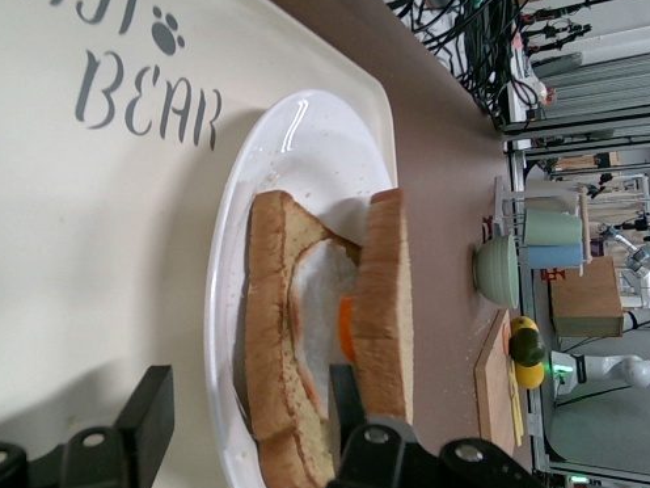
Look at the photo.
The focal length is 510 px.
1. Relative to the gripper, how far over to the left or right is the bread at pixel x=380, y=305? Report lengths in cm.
5.3 centimetres right.
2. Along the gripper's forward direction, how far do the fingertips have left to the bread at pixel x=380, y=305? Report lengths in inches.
About 2.3 inches.
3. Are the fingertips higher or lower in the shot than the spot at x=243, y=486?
Higher.
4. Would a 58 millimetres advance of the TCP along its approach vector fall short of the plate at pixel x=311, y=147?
Yes.
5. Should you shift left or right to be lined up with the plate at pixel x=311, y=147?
Right.
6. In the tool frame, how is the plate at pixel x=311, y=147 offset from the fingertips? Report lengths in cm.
2.6 centimetres right; 8.0 centimetres up; 12.5 centimetres forward.
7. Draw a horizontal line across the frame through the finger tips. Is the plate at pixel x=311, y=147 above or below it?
Above.
